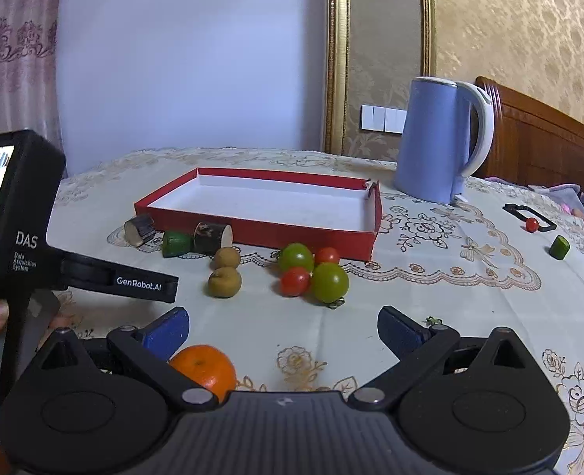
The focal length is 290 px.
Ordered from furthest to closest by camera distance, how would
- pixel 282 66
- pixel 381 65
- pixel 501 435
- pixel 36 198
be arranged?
1. pixel 282 66
2. pixel 381 65
3. pixel 36 198
4. pixel 501 435

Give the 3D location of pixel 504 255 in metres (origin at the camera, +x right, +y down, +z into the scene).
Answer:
(0.301, 0.024, 0.335)

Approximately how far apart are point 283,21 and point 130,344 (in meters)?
1.16

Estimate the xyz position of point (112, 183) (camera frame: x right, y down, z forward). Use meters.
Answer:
(-0.401, -0.122, 0.562)

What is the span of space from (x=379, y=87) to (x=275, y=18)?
47.0 centimetres

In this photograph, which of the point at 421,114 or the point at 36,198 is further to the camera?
the point at 421,114

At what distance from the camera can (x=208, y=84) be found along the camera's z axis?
0.99 metres

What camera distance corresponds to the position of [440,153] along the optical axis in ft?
1.52

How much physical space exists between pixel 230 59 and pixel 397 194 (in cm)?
84.2

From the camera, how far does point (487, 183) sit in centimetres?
66.3

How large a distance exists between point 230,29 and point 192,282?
41.12 inches

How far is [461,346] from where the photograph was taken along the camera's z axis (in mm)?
80

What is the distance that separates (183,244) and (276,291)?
0.12m

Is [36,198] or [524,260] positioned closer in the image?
[36,198]

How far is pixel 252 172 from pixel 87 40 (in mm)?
1181

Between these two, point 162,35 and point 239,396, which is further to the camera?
point 162,35

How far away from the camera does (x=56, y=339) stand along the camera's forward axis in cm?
6.6

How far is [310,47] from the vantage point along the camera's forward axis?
92.7 centimetres

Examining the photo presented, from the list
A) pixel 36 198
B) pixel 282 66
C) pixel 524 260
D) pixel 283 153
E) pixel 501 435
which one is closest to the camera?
pixel 501 435

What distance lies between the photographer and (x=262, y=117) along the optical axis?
1.05 meters

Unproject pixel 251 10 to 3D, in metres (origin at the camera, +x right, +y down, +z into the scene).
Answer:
(-0.144, -0.857, 0.855)

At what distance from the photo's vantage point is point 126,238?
34.6 centimetres

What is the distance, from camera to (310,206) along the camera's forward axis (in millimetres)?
441
